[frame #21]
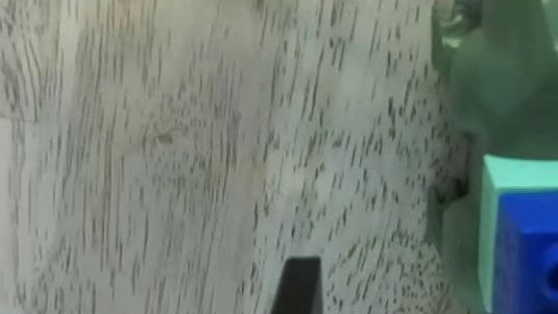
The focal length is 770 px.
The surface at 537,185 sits 15.8 cm from the camera.
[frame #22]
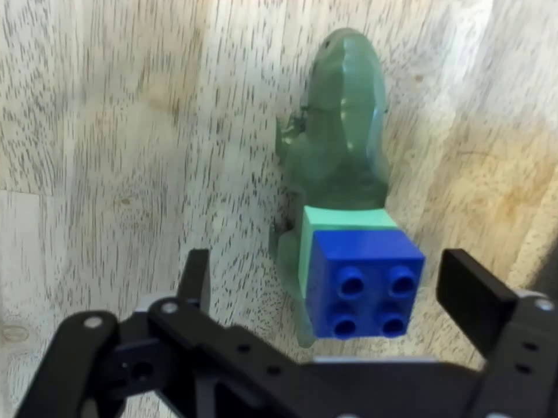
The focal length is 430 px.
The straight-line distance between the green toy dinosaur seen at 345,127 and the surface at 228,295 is 12.4 cm.
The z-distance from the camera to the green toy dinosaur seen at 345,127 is 16.3 cm.
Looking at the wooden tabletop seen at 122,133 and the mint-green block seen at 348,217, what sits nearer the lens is the mint-green block.
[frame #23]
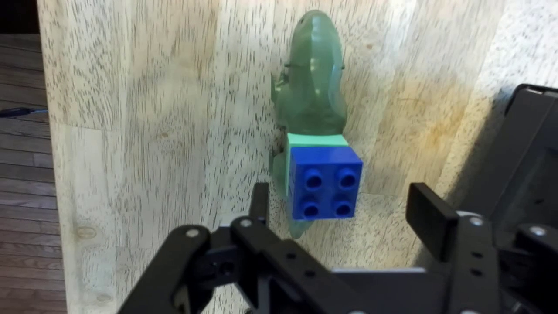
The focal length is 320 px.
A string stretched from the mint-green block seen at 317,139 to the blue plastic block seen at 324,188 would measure 3.4 cm.
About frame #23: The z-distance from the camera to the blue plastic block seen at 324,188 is 15.3 cm.
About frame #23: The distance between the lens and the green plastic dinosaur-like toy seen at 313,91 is 17.6 cm.
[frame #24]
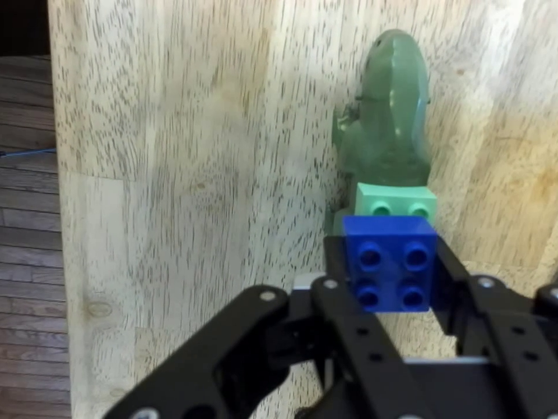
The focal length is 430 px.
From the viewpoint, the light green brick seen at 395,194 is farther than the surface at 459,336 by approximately 4.9 cm.
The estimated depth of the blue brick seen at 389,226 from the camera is 15.2 cm.
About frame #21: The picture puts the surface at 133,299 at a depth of 25.1 cm.
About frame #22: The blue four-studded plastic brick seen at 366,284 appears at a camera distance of 13.4 cm.
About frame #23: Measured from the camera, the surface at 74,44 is 20.1 cm away.
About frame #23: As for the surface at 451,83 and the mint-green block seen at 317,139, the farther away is the surface at 451,83.
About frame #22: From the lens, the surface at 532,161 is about 23.6 cm away.
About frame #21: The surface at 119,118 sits 22.9 cm from the camera.
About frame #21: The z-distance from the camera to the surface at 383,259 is 24.2 cm.
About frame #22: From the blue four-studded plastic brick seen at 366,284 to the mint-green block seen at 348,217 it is 3.4 cm.
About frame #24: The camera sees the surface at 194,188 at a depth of 24.7 cm.
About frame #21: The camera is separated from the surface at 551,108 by 16.5 cm.
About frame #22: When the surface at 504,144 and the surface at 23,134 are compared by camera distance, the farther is the surface at 504,144.
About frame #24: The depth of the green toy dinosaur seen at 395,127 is 17.9 cm.
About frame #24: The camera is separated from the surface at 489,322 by 9.6 cm.
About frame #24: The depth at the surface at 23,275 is 131.1 cm.
